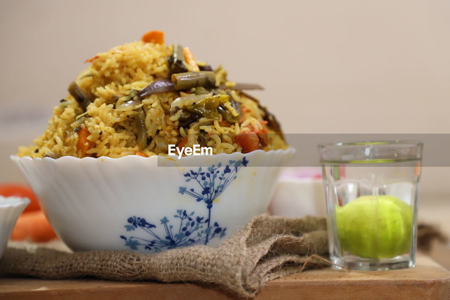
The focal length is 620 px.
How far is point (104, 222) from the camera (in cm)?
41.4
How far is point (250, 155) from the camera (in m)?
0.411
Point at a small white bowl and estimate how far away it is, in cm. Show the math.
Pixel: (152, 197)
Edges: (40, 202), (271, 191)
Span in the image = √((271 − 40)² + (202 − 191)²) = 231 px
Real span ≈ 15.4 cm
Depth = focal length × real span ÷ span in the image = 620 × 15.4 ÷ 231 = 41.3 cm
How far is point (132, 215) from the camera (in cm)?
40.9
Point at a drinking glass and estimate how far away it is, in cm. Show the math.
Pixel: (371, 202)
Edges: (370, 142), (373, 269)
Span in the image = √((373 − 370)² + (269 − 142)²) = 127 px
Real span ≈ 8.7 cm
Depth = focal length × real span ÷ span in the image = 620 × 8.7 ÷ 127 = 42.5 cm
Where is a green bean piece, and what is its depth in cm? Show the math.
Pixel: (193, 80)
Edges: (172, 81), (215, 78)
Span in the image = √((215 − 172)² + (81 − 78)²) = 43 px
Real span ≈ 3.0 cm
Depth = focal length × real span ÷ span in the image = 620 × 3.0 ÷ 43 = 43.3 cm
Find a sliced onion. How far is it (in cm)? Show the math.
Pixel: (242, 86)
Edges: (218, 87), (263, 87)
Span in the image = 263 − 218 = 45 px
Real span ≈ 3.4 cm
Depth = focal length × real span ÷ span in the image = 620 × 3.4 ÷ 45 = 46.8 cm
